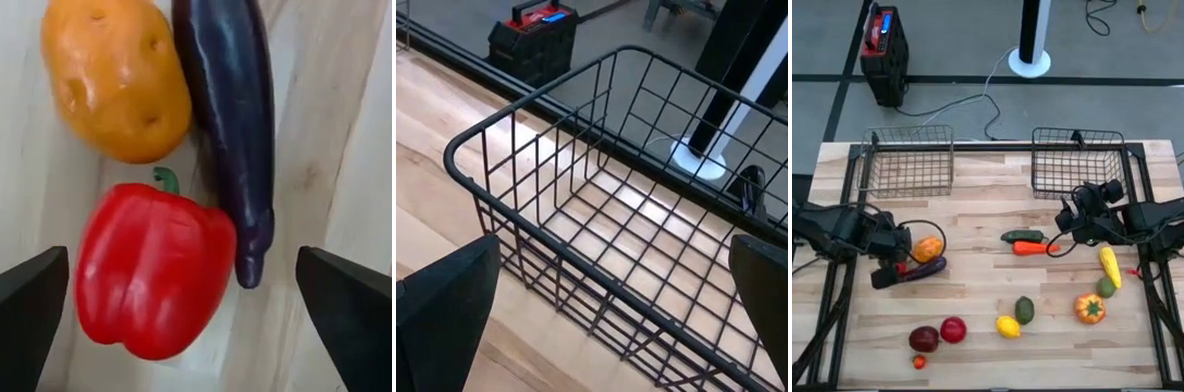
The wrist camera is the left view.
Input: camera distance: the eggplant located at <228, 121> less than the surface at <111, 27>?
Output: No.
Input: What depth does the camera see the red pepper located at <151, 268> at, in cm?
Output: Around 14 centimeters.
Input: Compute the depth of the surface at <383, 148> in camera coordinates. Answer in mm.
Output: Around 221 millimeters.
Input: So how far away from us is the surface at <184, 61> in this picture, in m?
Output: Around 0.17 meters.
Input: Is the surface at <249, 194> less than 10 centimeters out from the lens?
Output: No.
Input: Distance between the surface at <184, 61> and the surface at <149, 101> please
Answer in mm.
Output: Around 34 millimeters.
